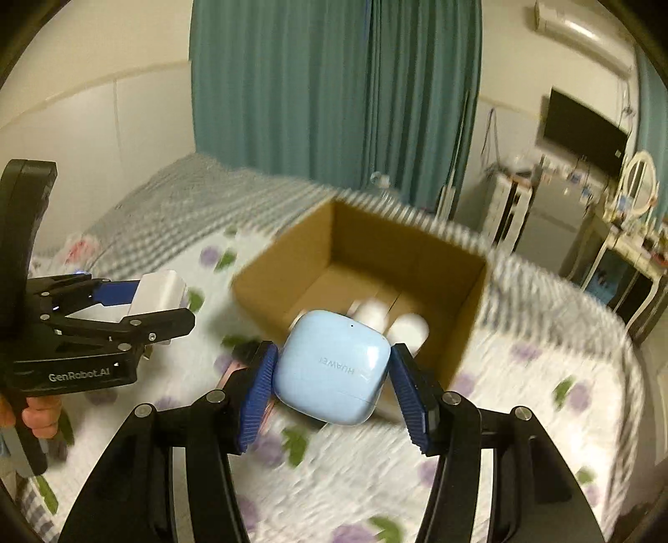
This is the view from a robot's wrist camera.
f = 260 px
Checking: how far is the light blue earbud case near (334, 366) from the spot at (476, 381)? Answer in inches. 10.0 inches
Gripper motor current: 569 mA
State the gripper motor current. 569 mA
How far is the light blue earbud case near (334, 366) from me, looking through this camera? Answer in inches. 4.0 inches
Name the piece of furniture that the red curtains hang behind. The bed, but the curtains are green, not red.
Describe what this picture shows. Two black grippers are at work over a bed in a bedroom, the nearer one holding a small light blue case in front of a cardboard box and the other holding a small white object.
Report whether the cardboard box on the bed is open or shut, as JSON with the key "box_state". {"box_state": "open"}
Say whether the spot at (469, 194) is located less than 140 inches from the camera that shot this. Yes
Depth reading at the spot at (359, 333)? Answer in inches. 4.3 inches
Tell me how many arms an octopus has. An octopus has eight arms.
